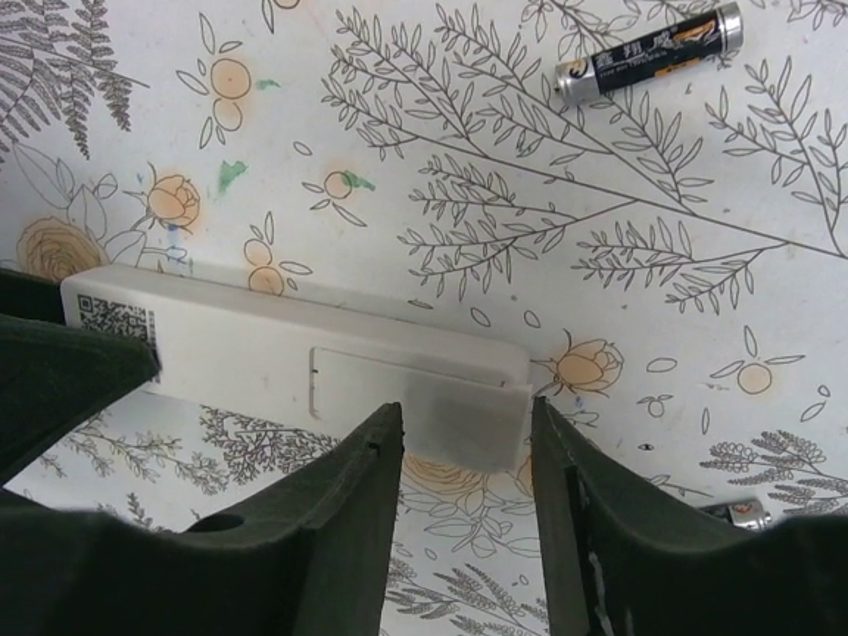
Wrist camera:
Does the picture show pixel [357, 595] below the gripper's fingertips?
yes
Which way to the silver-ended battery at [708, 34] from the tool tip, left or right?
right
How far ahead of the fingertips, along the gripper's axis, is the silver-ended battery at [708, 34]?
approx. 2.2 inches
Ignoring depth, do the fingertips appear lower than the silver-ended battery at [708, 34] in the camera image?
yes
